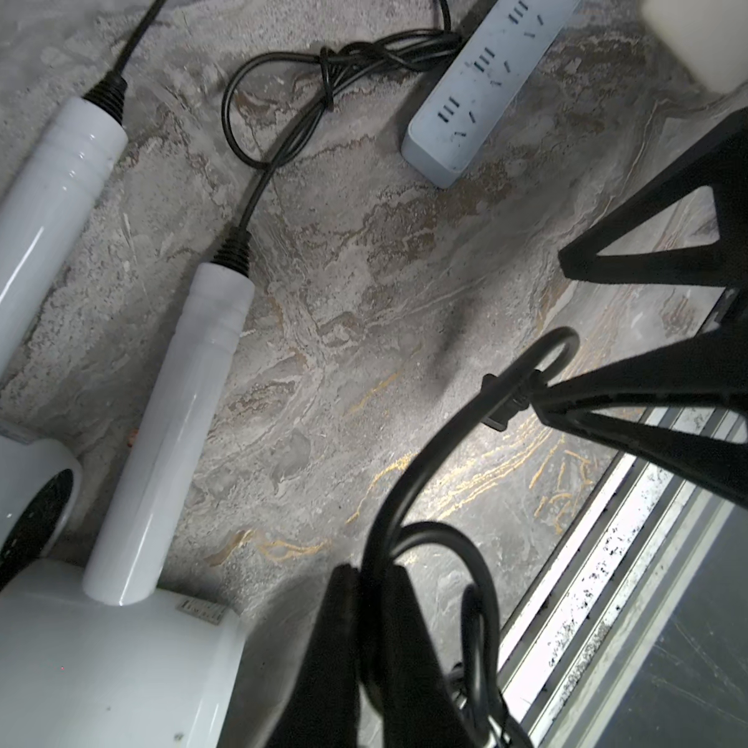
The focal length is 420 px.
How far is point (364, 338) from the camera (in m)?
0.270
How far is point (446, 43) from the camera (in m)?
0.281
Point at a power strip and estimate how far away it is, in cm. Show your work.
Pixel: (452, 126)
Endpoints: (456, 58), (513, 97)
Size in pixels = sqrt((513 - 456)**2 + (97 - 58)**2) = 69 px
True size ~ 4.3 cm
Depth = focal length * true size / size in pixels = 420 * 4.3 / 69 = 26.2 cm
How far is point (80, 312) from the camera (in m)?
0.245
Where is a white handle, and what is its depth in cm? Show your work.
Pixel: (131, 549)
Endpoints: (139, 425), (201, 448)
Size in pixels = sqrt((201 - 139)**2 + (448 - 425)**2) = 66 px
True size ~ 3.2 cm
Depth = focal length * true size / size in pixels = 420 * 3.2 / 66 = 20.4 cm
